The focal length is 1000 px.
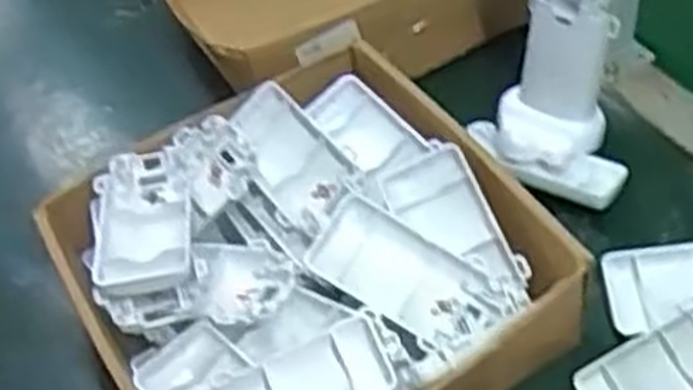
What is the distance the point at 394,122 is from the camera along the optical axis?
0.539m

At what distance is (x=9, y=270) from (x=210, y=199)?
13.1 centimetres

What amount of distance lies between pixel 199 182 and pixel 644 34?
0.986ft

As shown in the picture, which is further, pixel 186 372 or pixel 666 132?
pixel 666 132

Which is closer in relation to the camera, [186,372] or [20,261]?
[186,372]

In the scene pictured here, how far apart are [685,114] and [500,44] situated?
12.5cm

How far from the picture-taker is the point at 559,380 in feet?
1.563

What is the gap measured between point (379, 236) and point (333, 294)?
0.036 meters

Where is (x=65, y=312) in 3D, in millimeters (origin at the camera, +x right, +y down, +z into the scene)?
(-153, 64, 549)

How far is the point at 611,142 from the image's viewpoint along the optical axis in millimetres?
579

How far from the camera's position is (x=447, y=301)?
48.3 centimetres

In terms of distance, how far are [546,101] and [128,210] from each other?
24.7 centimetres

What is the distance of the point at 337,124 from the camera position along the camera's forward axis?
0.553m

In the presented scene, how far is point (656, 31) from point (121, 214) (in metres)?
0.352

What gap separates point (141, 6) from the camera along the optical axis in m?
0.715

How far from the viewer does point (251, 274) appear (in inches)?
19.44

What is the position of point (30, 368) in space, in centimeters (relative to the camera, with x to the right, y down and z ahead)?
(-16.8, 9.2, 53.5)

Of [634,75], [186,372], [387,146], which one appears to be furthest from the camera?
[634,75]

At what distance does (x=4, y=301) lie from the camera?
56.0cm

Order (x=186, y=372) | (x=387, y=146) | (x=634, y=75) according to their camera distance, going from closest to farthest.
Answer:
(x=186, y=372) < (x=387, y=146) < (x=634, y=75)

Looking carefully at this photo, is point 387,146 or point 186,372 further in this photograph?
point 387,146

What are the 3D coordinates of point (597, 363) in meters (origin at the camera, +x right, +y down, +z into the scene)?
(0.120, 0.081, 0.472)

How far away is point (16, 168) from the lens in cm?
61.3
